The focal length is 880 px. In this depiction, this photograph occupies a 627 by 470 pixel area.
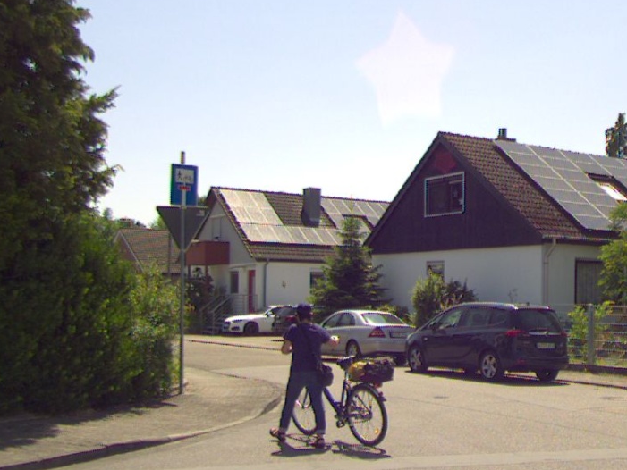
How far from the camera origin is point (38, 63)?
37.2 feet

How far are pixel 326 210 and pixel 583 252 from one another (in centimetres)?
2361

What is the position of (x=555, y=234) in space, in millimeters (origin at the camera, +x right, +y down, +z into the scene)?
(7450, -27, 26326)

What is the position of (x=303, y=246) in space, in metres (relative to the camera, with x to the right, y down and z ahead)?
(-0.39, 0.56, 45.28)

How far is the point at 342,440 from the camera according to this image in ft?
30.8

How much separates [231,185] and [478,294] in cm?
2270

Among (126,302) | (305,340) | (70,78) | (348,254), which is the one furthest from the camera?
(348,254)

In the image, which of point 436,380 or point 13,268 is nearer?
point 13,268

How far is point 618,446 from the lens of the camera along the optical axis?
890 cm

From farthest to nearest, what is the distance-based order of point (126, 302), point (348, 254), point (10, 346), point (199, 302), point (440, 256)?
point (199, 302)
point (348, 254)
point (440, 256)
point (126, 302)
point (10, 346)

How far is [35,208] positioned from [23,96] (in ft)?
4.47

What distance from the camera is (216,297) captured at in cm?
4573

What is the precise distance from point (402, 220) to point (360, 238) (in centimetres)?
296

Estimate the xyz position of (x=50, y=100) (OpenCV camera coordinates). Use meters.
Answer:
(-3.26, -1.61, 11.91)

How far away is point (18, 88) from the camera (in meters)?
11.0

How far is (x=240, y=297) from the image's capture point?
4548 centimetres

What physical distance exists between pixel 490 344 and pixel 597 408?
5924mm

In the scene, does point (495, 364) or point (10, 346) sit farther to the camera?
point (495, 364)

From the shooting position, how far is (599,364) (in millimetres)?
19850

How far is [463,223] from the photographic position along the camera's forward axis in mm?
29182

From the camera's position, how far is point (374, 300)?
3434 centimetres

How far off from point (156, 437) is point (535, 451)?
4.14 meters
